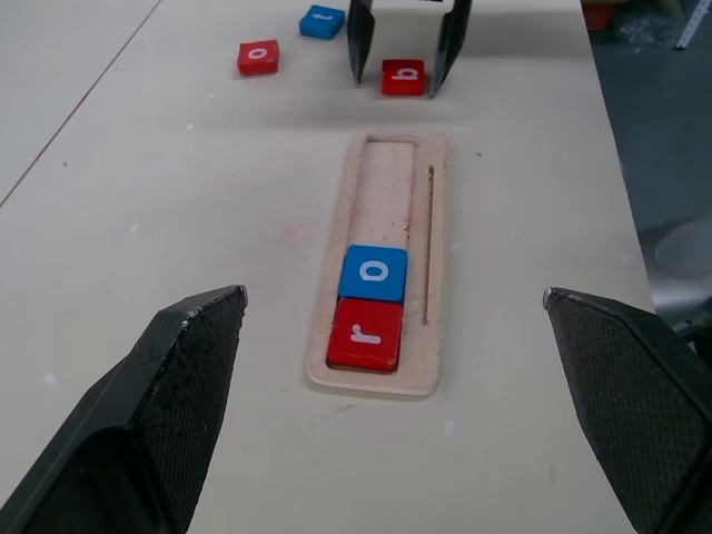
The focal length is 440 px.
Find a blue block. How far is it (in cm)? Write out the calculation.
Position in the image: (374, 269)
Endpoints: (341, 270), (405, 276)
Size in the image = √((405 − 341)² + (276 − 270)²) = 64 px
Actual size ≈ 3.2 cm
Depth = focal length × actual size / size in the image = 440 × 3.2 / 64 = 22.0 cm
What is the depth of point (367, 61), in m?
0.327
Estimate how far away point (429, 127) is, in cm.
28.0
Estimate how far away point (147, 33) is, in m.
0.367
